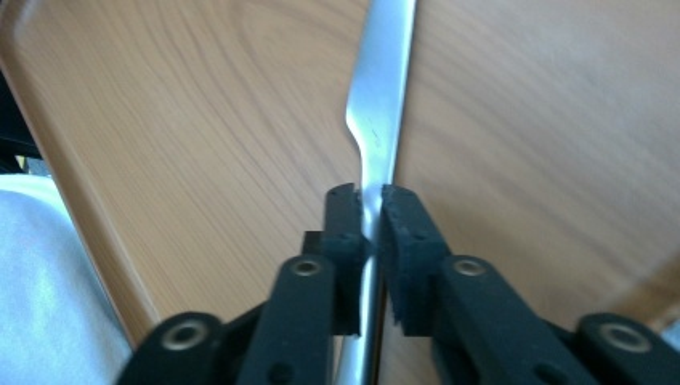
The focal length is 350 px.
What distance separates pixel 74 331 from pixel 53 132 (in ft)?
0.45

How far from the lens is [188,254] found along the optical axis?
0.16 m

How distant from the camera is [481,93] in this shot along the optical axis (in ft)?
0.39

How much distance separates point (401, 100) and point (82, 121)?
0.660 ft

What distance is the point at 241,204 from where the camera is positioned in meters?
0.15

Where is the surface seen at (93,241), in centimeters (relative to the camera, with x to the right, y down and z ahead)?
(-13.0, 2.6, 18.3)

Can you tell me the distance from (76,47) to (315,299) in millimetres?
259

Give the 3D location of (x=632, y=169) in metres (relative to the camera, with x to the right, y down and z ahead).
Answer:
(0.084, -0.007, 0.099)

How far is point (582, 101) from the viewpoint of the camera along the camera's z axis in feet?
0.35

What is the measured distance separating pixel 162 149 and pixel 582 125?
0.18 m

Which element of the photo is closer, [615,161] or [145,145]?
[615,161]

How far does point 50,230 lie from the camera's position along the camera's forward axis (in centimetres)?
18.0

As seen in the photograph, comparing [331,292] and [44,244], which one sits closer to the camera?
[331,292]

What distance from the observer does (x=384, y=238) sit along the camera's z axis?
92mm

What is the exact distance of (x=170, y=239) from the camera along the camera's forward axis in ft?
0.56

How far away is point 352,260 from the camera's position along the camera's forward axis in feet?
0.25

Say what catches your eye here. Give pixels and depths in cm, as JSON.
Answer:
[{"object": "tray", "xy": [201, 121], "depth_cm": 17.2}, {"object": "knife", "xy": [385, 72], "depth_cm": 11.7}]
